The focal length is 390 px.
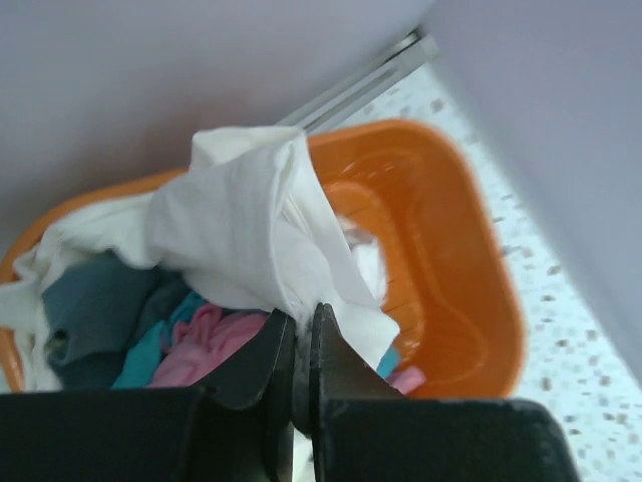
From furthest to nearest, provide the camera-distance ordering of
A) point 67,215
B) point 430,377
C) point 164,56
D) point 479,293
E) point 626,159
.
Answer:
point 626,159
point 430,377
point 479,293
point 67,215
point 164,56

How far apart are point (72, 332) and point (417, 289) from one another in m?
0.367

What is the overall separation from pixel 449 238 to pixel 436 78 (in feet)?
0.973

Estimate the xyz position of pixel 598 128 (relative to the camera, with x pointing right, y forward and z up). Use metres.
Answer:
(0.337, 0.481, 0.144)

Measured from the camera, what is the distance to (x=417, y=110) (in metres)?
0.560

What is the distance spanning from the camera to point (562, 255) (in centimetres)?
62.8

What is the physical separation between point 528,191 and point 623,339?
0.312 metres

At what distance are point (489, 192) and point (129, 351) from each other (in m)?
0.521

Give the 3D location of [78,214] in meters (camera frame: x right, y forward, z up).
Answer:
(-0.157, 0.244, 0.019)

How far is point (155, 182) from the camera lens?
0.868 ft

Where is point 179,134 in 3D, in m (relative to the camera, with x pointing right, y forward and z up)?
(-0.125, 0.328, 0.093)

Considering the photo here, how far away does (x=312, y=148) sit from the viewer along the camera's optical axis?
0.312 m

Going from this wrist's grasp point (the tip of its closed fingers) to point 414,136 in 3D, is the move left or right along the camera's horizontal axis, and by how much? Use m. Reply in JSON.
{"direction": "right", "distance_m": 0.088}

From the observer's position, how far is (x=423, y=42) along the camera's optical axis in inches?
23.16

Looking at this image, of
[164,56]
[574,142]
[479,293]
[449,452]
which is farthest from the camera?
[574,142]

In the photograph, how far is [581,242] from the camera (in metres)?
0.603

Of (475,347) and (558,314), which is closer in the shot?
(475,347)

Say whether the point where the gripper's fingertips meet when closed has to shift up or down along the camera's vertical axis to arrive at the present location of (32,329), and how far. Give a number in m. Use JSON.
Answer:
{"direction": "down", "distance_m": 0.027}

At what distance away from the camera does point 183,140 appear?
346 mm

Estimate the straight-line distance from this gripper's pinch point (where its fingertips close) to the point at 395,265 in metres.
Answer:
0.353

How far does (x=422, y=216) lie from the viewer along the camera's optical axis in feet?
1.430

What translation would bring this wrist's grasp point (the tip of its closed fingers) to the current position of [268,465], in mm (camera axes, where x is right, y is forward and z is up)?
(-1, -88, -10)

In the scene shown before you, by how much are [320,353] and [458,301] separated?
1.210ft

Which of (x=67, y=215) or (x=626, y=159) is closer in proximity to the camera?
(x=67, y=215)

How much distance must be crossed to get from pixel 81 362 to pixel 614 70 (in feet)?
1.883

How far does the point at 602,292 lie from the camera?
63.0 cm
